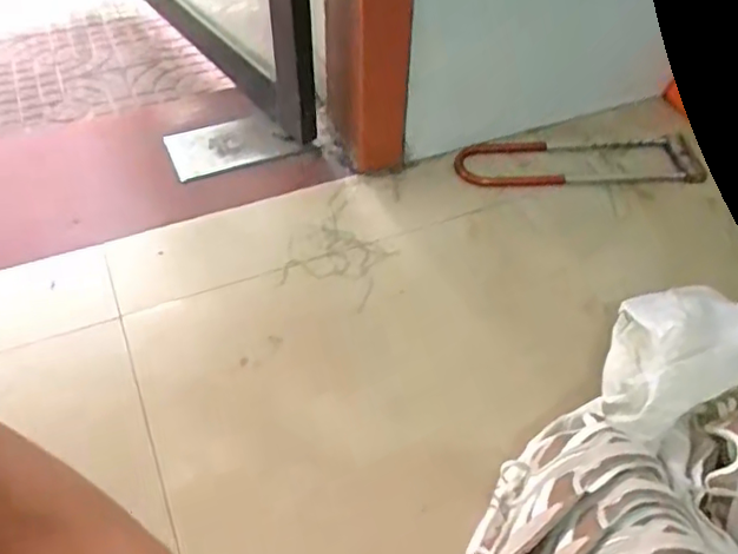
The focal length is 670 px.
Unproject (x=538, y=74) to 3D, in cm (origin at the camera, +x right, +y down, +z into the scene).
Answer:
(27.4, -32.7, 108.8)

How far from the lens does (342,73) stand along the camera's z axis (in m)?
1.076

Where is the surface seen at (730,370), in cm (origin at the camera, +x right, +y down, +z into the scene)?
(35.3, 9.2, 65.8)

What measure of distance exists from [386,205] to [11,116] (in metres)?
0.841

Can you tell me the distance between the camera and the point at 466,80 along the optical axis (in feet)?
3.422

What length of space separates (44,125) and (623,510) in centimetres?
119.8

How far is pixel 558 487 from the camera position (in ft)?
1.962

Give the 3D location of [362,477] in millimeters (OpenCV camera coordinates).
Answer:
(-8, 233, 779)

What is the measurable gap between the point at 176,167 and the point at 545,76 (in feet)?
1.998

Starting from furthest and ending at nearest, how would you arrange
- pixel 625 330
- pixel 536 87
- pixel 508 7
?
pixel 536 87, pixel 508 7, pixel 625 330

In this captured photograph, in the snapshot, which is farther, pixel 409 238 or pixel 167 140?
pixel 167 140

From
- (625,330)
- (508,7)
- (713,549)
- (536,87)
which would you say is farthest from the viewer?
(536,87)

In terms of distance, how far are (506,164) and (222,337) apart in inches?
21.52

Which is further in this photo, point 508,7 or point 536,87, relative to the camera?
point 536,87

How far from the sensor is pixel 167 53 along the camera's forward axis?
1.389m

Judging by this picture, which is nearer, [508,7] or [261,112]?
[508,7]

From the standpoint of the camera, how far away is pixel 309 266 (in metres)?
0.942

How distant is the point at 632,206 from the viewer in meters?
1.044

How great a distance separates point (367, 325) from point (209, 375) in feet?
0.670

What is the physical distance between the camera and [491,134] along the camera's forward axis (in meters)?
1.132

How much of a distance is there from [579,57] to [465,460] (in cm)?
68.4

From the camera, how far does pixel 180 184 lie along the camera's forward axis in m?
1.072

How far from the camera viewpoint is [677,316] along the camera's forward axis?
0.752 metres
